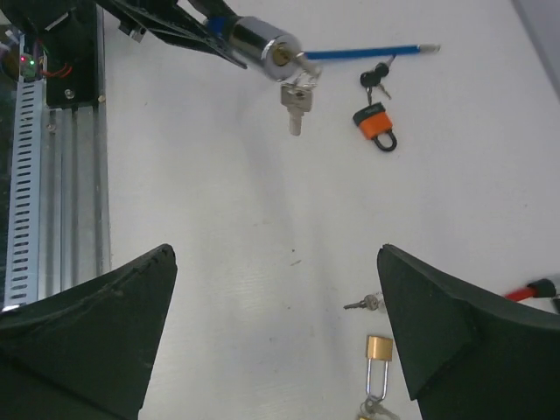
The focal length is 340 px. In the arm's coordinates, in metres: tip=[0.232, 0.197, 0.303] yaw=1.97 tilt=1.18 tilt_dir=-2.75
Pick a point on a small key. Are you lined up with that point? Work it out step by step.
Small key: at (370, 302)
Going straight down, the gripper lands at: (273, 294)
Gap right in the image ≈ 0.123 m
Gap up in the image ≈ -0.010 m
Image right, in the arm's axes = (cos(yaw), sin(yaw)) = (cos(1.97), sin(1.97)) = (-0.389, 0.921)
Image up, in the arm's axes = (-sin(yaw), cos(yaw)) = (-0.921, -0.389)
Move = gap right × image right + gap up × image up = 0.123 × (-0.389, 0.921) + (-0.010) × (-0.921, -0.389) = (-0.039, 0.117) m
New position = tip + move = (0.232, 0.197) + (-0.039, 0.117) = (0.193, 0.314) m
Length of the move = √((-0.039)² + 0.117²) = 0.123 m
Lined up (within 0.02 m)? 0.123 ≥ 0.02, so no
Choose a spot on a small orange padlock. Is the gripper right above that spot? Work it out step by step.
Small orange padlock: at (372, 120)
Going straight down, the gripper lands at: (273, 294)
Gap right in the image ≈ 0.138 m
Gap up in the image ≈ 0.241 m
Image right, in the arm's axes = (cos(yaw), sin(yaw)) = (cos(1.97), sin(1.97)) = (-0.389, 0.921)
Image up, in the arm's axes = (-sin(yaw), cos(yaw)) = (-0.921, -0.389)
Move = gap right × image right + gap up × image up = 0.138 × (-0.389, 0.921) + 0.241 × (-0.921, -0.389) = (-0.276, 0.033) m
New position = tip + move = (0.232, 0.197) + (-0.276, 0.033) = (-0.044, 0.230) m
Length of the move = √((-0.276)² + 0.033²) = 0.278 m
Lined up (within 0.02 m)? 0.278 ≥ 0.02, so no
